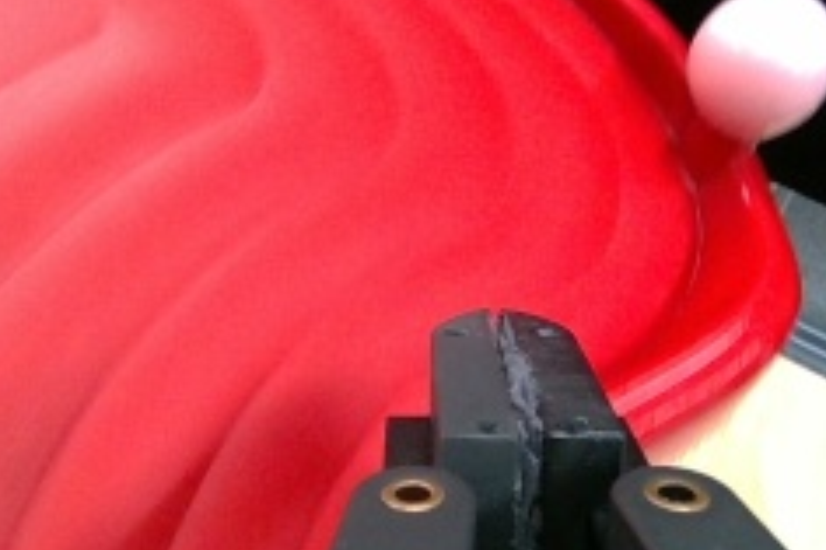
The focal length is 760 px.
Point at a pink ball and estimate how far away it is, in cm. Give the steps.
Position in the image: (768, 50)
Endpoints: (714, 10), (815, 112)
Span in pixels = sqrt((815 - 714)**2 + (112 - 10)**2) = 144 px
True span ~ 3.2 cm
Depth = focal length * true span / span in pixels = 760 * 3.2 / 144 = 16.9 cm
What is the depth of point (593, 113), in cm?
20.0
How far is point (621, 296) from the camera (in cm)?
17.7
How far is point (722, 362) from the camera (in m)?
0.154
